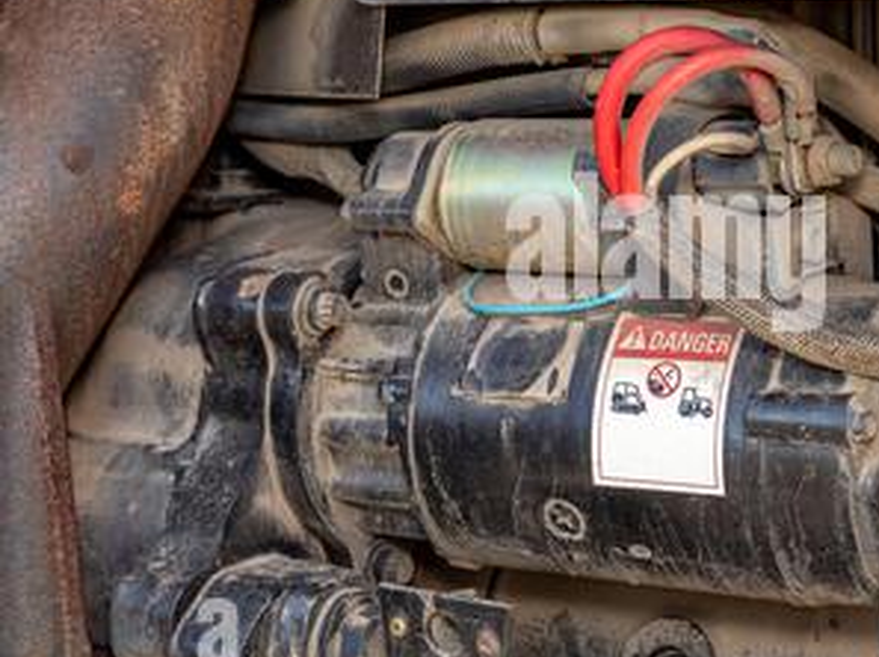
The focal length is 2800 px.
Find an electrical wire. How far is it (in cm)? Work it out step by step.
Position in the image: (699, 72)
Edges: (625, 140), (794, 66)
Size in the image = √((794 − 625)² + (140 − 66)²) = 184 px
True size ≈ 7.0 cm
Depth = focal length × true size ÷ size in the image = 2800 × 7.0 ÷ 184 = 106.5 cm
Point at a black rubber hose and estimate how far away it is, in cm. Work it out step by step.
Position in the image: (412, 110)
Edges: (229, 131), (587, 87)
Size in the image = √((587 − 229)² + (131 − 87)²) = 361 px
True size ≈ 15.6 cm
Depth = focal length × true size ÷ size in the image = 2800 × 15.6 ÷ 361 = 121.0 cm
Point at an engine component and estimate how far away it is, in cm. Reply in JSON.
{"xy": [711, 474], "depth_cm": 108.9}
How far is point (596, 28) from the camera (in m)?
1.138
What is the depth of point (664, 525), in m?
1.110
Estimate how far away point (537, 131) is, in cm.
115.7
